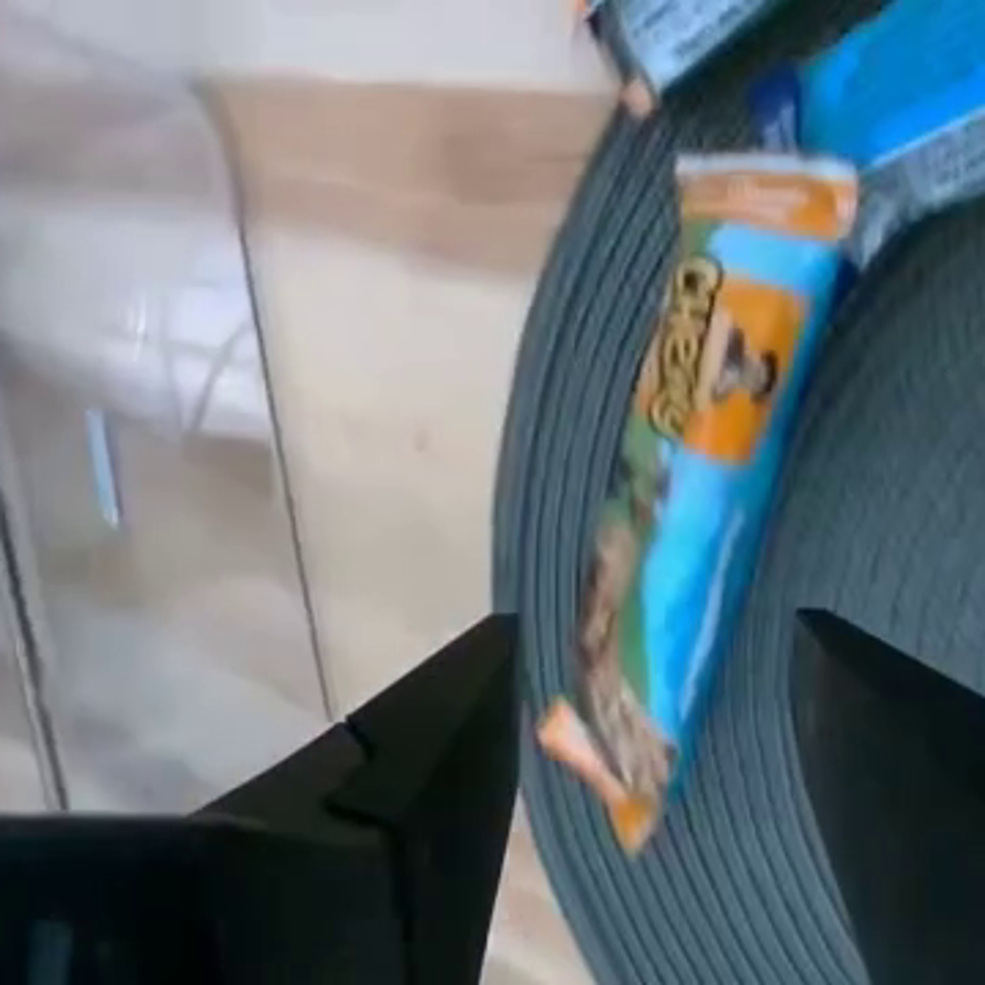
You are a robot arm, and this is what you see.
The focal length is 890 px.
> Is the blue-and-orange bar inside 9.2 centimetres of the manipulator's finger tips?
yes
